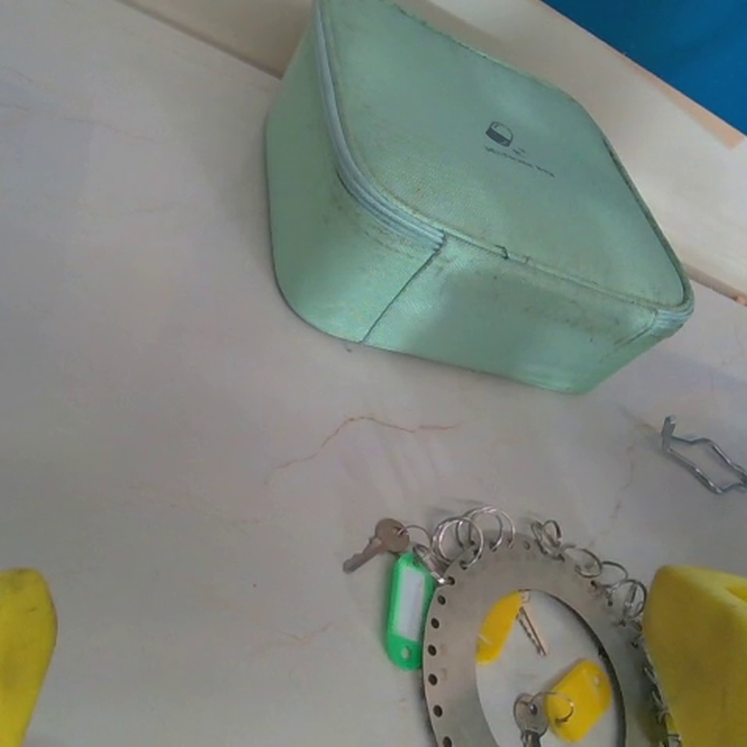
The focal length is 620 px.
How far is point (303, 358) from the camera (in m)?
0.320
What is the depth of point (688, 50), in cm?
50.0
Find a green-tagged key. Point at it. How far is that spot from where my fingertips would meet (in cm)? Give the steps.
Where the fingertips would meet: at (348, 599), depth: about 9.4 cm
Green-tagged key: at (408, 607), depth: about 26.5 cm
Ahead = object depth - fingertip depth = 26.5 - 9.4 = 17.1 cm
Right of the fingertips: about 2.9 cm
Down from the fingertips: about 6.7 cm
Straight-line distance = sqrt(ahead^2 + right^2 + down^2) = sqrt(17.1^2 + 2.9^2 + 6.7^2) = 18.6 cm
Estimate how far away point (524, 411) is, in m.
0.384
